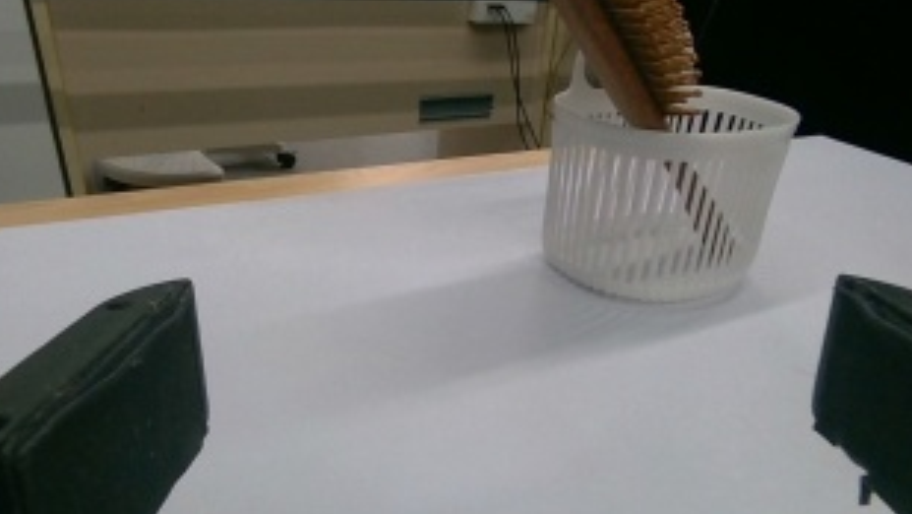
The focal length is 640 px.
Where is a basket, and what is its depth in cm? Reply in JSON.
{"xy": [659, 196], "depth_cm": 30.6}
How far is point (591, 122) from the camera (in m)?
0.305
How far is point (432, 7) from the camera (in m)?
1.485
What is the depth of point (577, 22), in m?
0.264
